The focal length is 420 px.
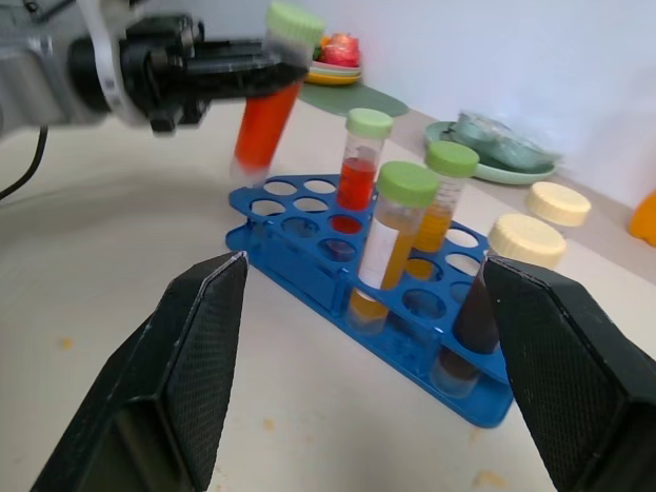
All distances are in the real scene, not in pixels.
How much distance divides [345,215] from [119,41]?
0.609ft

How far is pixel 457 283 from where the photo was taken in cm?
28.2

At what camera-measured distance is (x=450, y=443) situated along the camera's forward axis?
0.233m

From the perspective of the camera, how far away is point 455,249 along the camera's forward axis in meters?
0.312

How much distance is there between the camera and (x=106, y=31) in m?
0.216

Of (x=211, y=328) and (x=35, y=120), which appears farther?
(x=35, y=120)

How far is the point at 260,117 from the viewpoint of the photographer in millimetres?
263

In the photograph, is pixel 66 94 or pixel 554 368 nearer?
pixel 554 368

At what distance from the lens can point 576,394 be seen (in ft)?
0.212

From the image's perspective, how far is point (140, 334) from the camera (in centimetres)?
6.4

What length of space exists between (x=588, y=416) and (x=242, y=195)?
0.953ft

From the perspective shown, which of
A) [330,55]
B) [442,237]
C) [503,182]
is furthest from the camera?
[330,55]

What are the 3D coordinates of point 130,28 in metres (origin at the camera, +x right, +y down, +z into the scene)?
(-0.112, -0.123, 0.232)

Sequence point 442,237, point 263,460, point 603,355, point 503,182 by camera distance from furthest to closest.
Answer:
point 503,182, point 442,237, point 263,460, point 603,355

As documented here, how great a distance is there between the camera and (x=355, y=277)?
26.5 cm

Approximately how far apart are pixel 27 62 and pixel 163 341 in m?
0.244

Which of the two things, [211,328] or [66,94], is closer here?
[211,328]

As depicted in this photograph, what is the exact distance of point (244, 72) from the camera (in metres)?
0.227

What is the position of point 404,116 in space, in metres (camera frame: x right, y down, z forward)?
(0.139, -0.234, 0.749)

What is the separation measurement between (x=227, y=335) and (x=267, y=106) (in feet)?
0.664

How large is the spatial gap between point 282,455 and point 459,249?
192 mm

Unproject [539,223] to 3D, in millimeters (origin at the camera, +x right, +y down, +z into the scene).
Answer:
(103, -11, 202)
